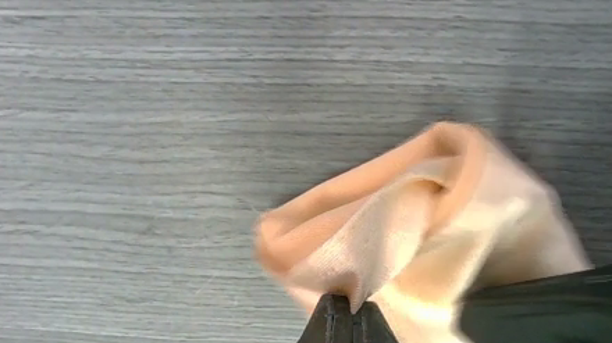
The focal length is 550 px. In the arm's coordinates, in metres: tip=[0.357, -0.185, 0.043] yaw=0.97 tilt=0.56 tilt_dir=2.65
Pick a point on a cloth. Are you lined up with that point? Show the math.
Cloth: at (443, 217)
Going straight down, the gripper lands at: (357, 273)
Offset right in the picture ≈ 0.024 m
Offset up in the picture ≈ 0.027 m
Picture right, in the arm's axes = (cos(yaw), sin(yaw)) = (cos(0.97), sin(0.97)) = (0.565, 0.825)
Picture up, in the arm's axes = (-sin(yaw), cos(yaw)) = (-0.825, 0.565)
Move = offset right · picture right + offset up · picture up = 0.024 · (0.565, 0.825) + 0.027 · (-0.825, 0.565) = (-0.009, 0.035) m
Target = tip + move = (0.357, -0.185) + (-0.009, 0.035) = (0.348, -0.150) m
Distance to move = √((-0.009)² + 0.035²) = 0.036 m
Lined up (within 0.02 m)? 0.036 ≥ 0.02, so no
